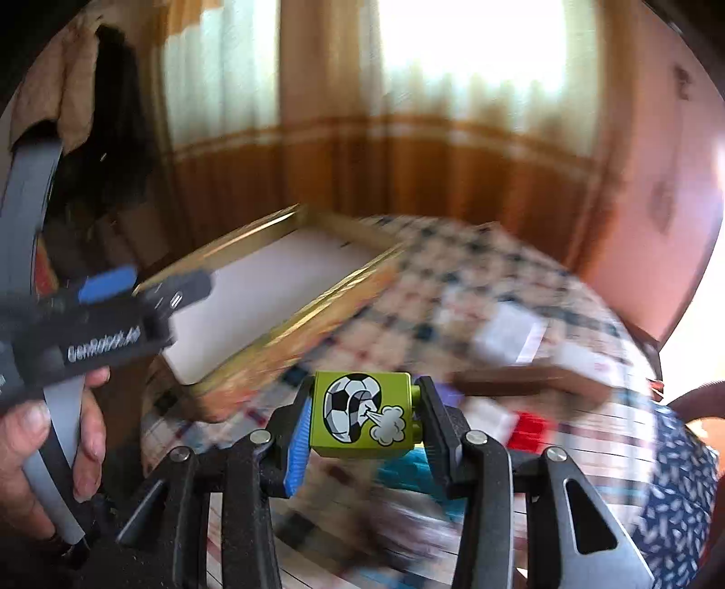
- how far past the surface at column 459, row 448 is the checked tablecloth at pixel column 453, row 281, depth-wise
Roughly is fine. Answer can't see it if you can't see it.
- 27 cm farther.
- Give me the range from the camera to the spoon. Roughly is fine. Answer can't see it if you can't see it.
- can't see it
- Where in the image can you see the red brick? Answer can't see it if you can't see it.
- column 530, row 428
